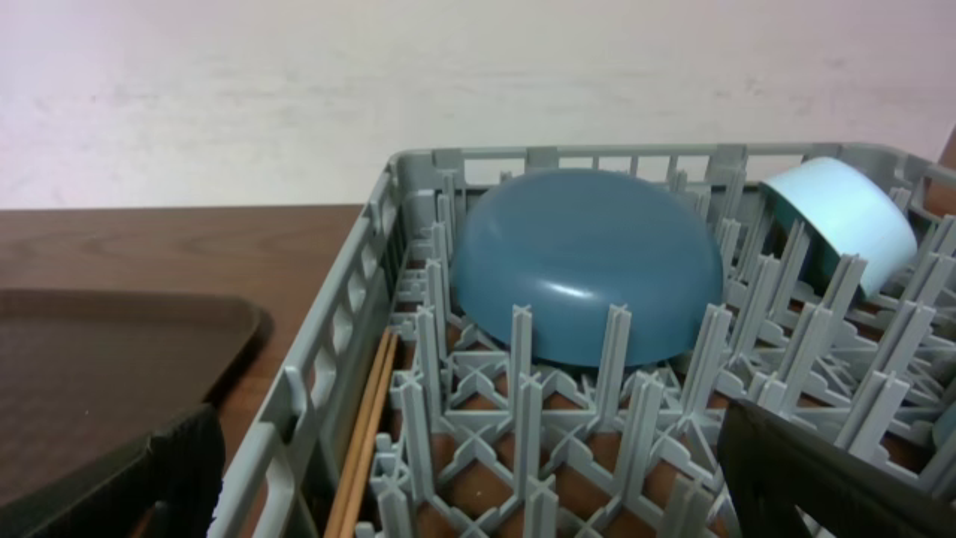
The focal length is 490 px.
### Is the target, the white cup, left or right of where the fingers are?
Right.

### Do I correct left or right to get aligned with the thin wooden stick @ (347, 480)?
Left.

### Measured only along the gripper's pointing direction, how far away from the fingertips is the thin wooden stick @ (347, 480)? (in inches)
4.3 inches.

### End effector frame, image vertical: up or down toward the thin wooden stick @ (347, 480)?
Down.

